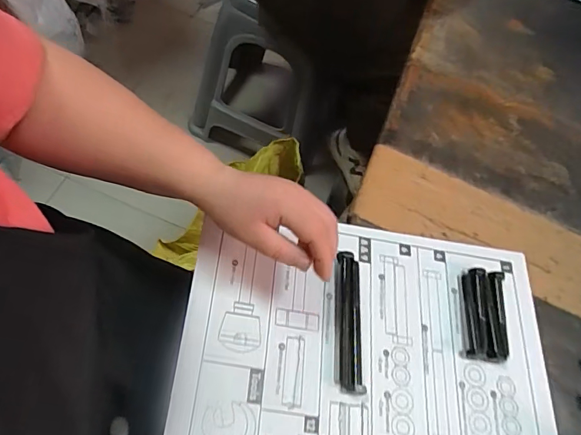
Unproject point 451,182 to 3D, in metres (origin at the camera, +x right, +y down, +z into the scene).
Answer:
(0.185, -0.041, 0.541)

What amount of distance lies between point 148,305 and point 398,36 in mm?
683

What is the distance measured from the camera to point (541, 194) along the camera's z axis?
0.568m

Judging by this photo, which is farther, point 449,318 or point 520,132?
point 520,132

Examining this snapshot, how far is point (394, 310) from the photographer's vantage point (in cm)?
43.5

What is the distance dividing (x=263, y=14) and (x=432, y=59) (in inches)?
21.21

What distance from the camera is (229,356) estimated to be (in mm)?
380

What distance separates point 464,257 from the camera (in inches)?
18.72

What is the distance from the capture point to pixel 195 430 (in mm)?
347

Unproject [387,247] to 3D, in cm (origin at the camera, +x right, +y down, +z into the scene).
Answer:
(9.7, 3.0, 46.6)

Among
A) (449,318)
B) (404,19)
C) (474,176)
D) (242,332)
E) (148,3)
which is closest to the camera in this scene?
(242,332)

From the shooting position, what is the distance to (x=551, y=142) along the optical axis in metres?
0.612

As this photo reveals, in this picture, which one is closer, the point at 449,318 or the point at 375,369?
the point at 375,369

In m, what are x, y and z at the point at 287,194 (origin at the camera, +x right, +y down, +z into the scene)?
(-0.003, -0.017, 0.342)

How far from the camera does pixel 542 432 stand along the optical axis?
1.361ft

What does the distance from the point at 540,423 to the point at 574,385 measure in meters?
0.063

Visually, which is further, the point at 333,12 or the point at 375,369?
the point at 333,12

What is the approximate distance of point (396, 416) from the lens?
1.278 feet

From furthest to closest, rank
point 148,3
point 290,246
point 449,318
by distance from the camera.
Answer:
point 148,3 > point 449,318 > point 290,246

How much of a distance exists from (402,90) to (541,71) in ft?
0.773

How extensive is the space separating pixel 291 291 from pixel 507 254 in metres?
0.241

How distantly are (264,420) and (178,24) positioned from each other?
176.7cm

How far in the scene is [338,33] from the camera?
91.1 cm
